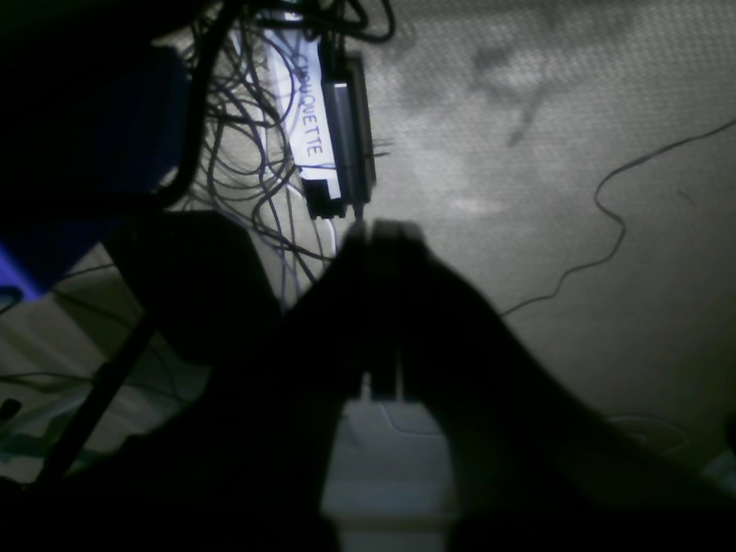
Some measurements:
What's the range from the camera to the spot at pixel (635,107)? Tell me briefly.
Estimated at 23.0in.
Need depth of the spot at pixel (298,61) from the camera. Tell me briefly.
About 21.2in from the camera.
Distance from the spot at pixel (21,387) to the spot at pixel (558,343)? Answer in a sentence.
My estimate is 55.1in.
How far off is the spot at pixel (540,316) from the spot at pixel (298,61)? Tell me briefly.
Around 26.0in.
